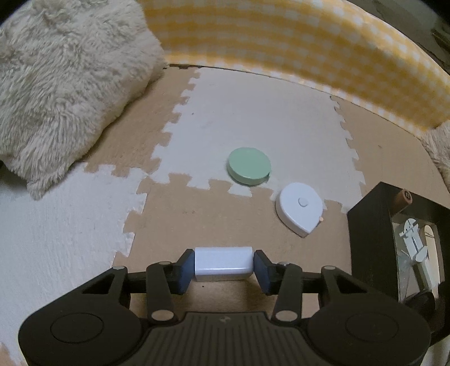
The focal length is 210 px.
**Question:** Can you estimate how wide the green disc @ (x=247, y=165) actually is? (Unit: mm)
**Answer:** ~49 mm.

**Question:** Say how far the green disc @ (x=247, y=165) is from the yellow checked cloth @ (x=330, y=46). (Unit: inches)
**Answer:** ~11.9 in.

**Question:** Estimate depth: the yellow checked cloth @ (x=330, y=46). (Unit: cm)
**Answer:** ~26.5 cm.

